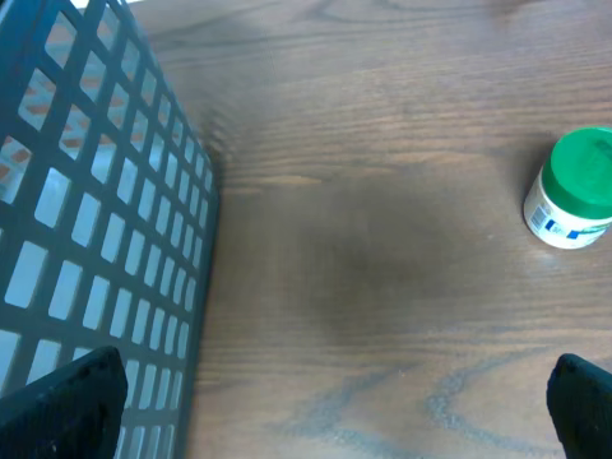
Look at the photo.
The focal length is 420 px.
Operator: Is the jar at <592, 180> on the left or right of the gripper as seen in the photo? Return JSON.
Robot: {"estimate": "right"}
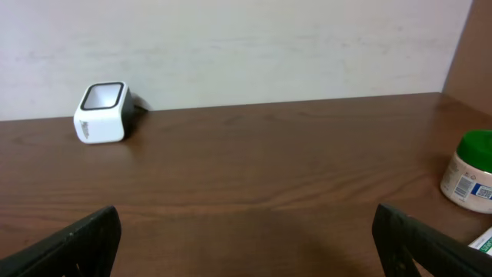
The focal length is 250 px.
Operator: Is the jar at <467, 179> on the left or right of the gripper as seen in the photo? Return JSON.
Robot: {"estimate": "right"}
